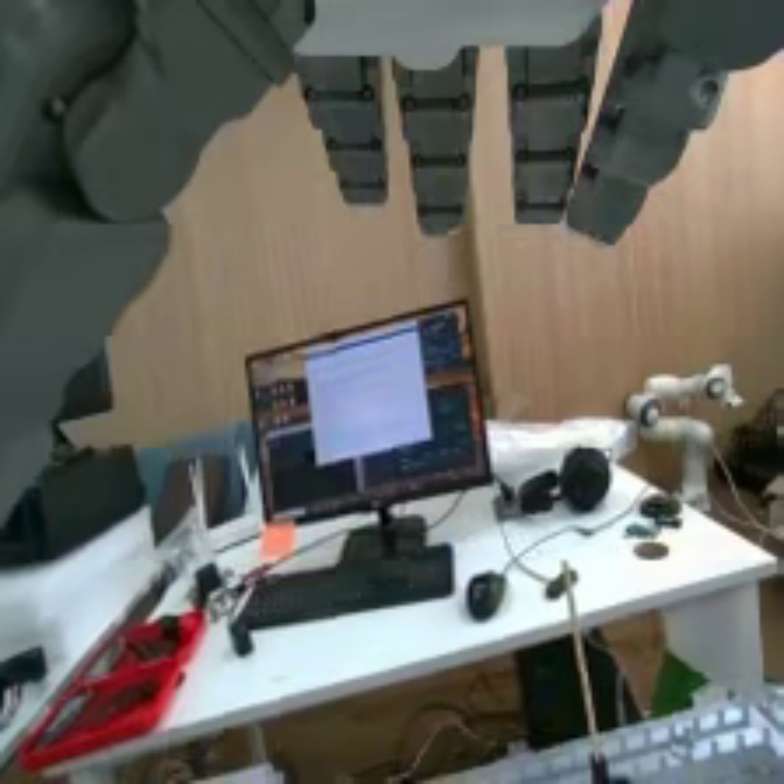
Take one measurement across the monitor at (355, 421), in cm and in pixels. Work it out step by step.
Actual span ≈ 53.0 cm
Opposite edges: (257, 435), (482, 403)
Span in the image = √((482 − 257)² + (435 − 403)²) = 227 px
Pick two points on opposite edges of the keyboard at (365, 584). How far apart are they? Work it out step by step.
Actual span ≈ 43.7 cm
Opposite edges: (244, 606), (454, 569)
Span in the image = √((454 − 244)² + (606 − 569)²) = 213 px
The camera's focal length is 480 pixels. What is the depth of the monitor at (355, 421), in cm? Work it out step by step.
Depth = focal length × actual span ÷ span in the image = 480 × 53.0 ÷ 227 = 112.1 cm
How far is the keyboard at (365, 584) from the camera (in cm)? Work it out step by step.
Depth = focal length × actual span ÷ span in the image = 480 × 43.7 ÷ 213 = 98.5 cm
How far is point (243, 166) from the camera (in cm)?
256.3
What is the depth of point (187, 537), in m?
1.15
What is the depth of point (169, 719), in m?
0.75
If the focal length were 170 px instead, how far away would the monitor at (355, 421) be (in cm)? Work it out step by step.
Depth = focal length × actual span ÷ span in the image = 170 × 53.0 ÷ 227 = 39.7 cm
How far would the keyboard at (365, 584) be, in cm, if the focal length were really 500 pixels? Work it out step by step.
Depth = focal length × actual span ÷ span in the image = 500 × 43.7 ÷ 213 = 102.6 cm
